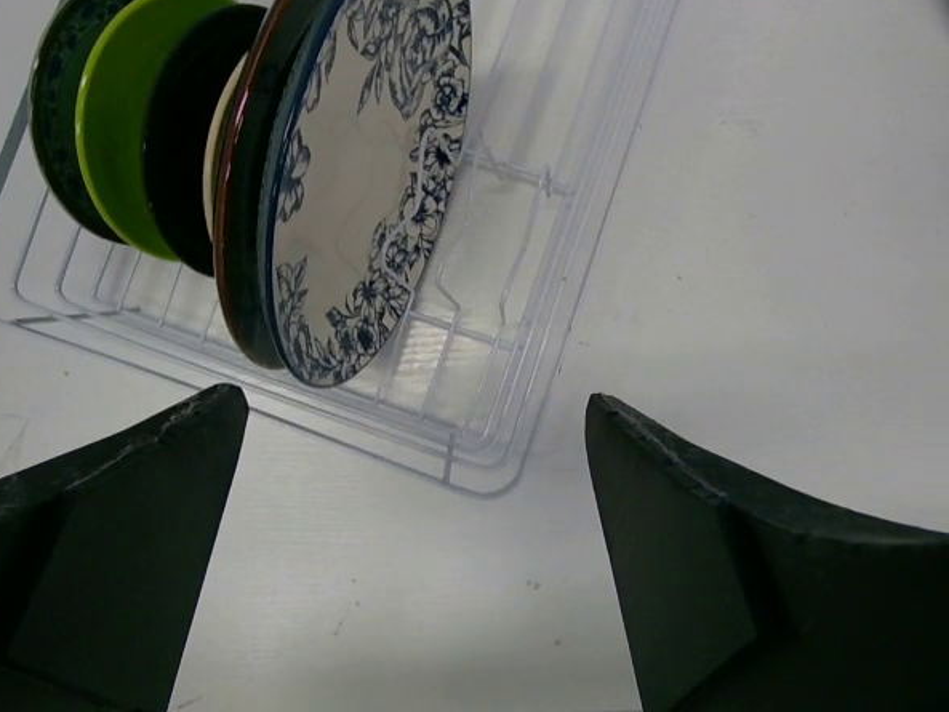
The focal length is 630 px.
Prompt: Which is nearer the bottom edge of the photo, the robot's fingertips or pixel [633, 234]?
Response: The robot's fingertips are nearer the bottom of the photo than pixel [633, 234].

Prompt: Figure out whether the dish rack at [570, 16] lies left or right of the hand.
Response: The dish rack at [570, 16]? right.

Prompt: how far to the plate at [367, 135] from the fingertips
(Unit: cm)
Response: The fingertips are 18.1 cm from the plate at [367, 135].

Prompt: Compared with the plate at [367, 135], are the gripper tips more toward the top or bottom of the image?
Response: The gripper tips are nearer the bottom of the image than the plate at [367, 135].

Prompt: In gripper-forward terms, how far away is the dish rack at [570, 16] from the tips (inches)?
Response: The dish rack at [570, 16] is 14.0 in ahead.

